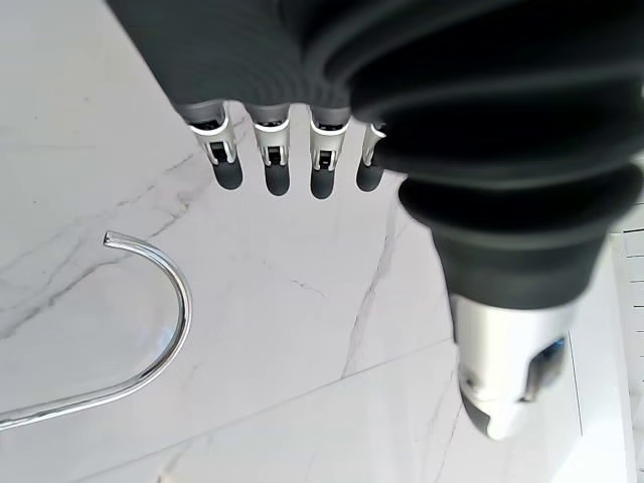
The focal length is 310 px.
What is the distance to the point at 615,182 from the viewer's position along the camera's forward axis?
90mm

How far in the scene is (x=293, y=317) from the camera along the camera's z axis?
0.669m

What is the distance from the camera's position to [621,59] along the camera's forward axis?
94mm

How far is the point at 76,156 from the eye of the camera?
0.490 meters

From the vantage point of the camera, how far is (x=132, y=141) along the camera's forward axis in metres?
0.539

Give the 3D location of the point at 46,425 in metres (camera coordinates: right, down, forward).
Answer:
(-0.391, 0.231, 0.432)

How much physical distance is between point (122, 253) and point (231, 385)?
0.983ft

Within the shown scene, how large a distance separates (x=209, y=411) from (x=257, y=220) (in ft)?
1.201

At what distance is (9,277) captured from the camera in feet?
1.398

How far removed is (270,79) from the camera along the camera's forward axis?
10.7 centimetres

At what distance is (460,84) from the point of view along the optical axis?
3.23 inches

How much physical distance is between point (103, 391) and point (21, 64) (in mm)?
497

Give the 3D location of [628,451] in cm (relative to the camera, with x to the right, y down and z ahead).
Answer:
(157.7, 100.6, 159.6)

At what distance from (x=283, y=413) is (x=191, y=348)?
23.0 cm

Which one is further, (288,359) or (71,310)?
(288,359)

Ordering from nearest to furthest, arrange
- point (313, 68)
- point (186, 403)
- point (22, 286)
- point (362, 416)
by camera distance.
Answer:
point (313, 68), point (22, 286), point (186, 403), point (362, 416)

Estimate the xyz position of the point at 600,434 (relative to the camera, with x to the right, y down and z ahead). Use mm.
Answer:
(1452, 931, 1640)

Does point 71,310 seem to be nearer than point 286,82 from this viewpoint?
No

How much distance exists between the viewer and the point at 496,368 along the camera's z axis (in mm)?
213

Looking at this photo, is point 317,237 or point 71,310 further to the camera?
point 317,237

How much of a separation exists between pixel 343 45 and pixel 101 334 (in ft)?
1.859

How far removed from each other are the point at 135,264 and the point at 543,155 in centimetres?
57.7

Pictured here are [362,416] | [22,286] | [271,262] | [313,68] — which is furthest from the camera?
[362,416]
